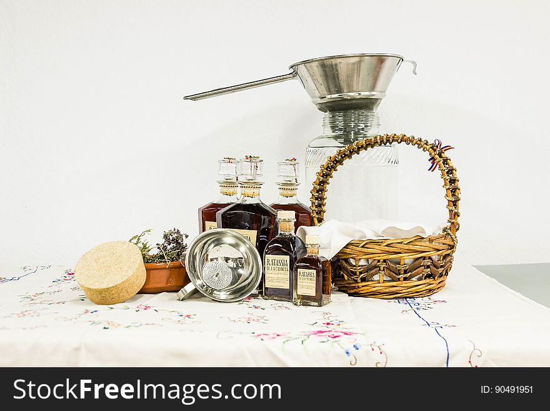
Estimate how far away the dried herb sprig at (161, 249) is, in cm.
97.3
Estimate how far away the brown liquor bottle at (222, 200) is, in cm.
98.2
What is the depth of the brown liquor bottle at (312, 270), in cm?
84.7
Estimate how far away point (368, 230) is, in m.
0.924
